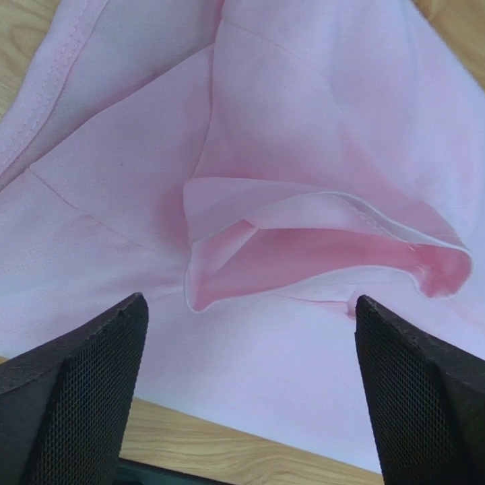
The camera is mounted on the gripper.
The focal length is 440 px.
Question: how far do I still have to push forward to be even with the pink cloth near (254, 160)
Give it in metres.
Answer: 0.083 metres.

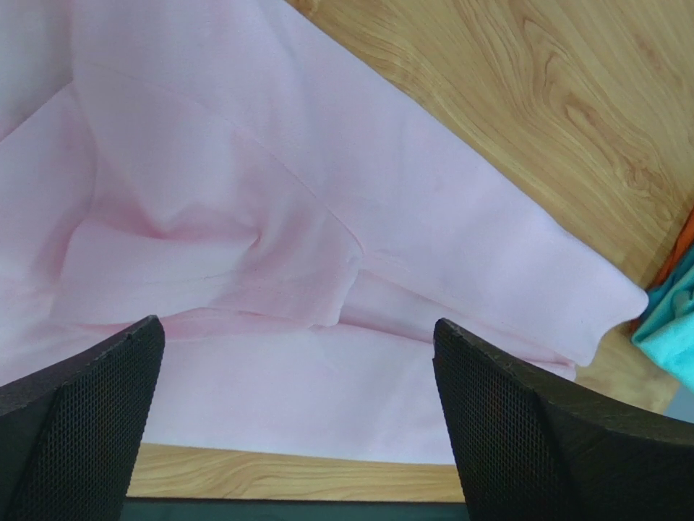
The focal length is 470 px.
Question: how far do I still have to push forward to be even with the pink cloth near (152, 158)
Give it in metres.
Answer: 0.090 metres.

